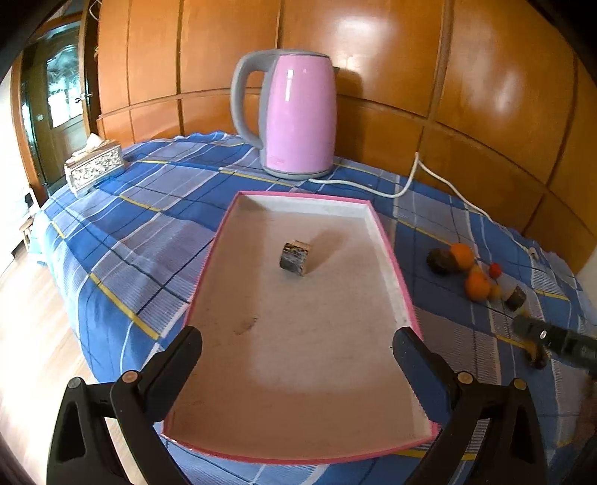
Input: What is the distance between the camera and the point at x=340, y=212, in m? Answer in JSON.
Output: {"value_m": 0.311}
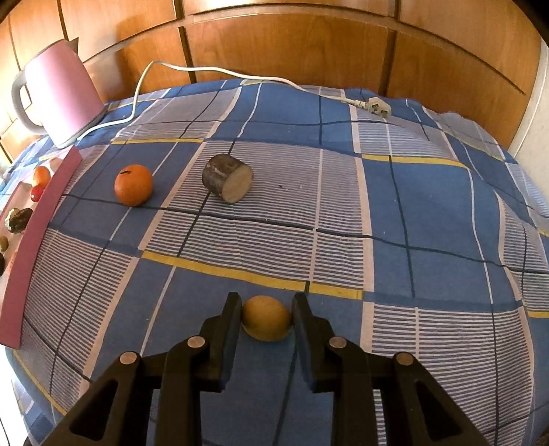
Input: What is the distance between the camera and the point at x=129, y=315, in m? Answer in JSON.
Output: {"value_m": 0.120}
